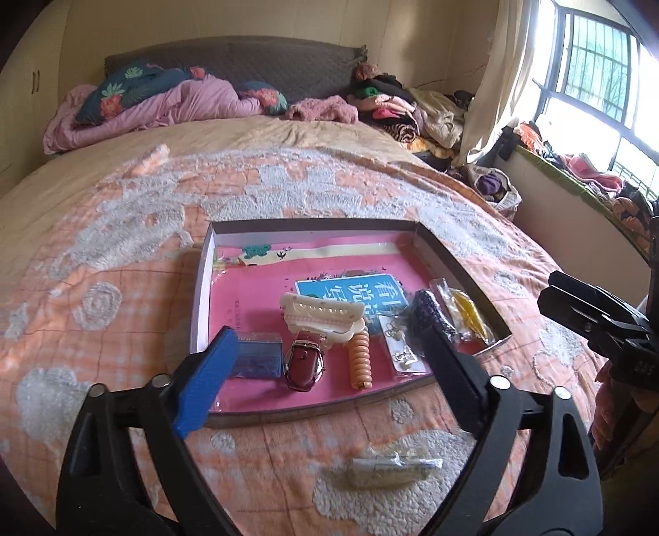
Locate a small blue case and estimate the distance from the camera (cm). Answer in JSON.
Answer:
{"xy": [255, 358], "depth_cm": 17.2}

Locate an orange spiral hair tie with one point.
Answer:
(361, 359)

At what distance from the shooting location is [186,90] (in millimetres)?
936

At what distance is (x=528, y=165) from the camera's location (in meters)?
1.31

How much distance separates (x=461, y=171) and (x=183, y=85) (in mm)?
1774

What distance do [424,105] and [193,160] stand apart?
1625 mm

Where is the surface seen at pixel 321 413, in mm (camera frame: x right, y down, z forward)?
(-5, 112, 166)

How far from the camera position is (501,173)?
1366 millimetres

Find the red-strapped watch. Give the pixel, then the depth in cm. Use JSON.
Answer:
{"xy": [304, 365], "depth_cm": 12.9}

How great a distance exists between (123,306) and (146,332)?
0.165ft

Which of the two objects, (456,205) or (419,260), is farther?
(456,205)

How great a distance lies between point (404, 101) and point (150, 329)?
1.82 metres

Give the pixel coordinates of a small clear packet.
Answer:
[391,470]

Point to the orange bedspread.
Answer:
(103,297)

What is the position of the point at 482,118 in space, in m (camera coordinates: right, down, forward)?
(1.065, -1.001, 1.321)

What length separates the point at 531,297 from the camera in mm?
335

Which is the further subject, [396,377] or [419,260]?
[419,260]

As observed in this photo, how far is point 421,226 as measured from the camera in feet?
1.21

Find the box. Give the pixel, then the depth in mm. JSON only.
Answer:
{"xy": [202, 297], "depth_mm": 213}

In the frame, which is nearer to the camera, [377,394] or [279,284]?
[377,394]

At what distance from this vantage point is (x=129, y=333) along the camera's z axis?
184mm

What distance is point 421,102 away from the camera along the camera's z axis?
4.889ft

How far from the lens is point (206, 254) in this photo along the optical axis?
251mm
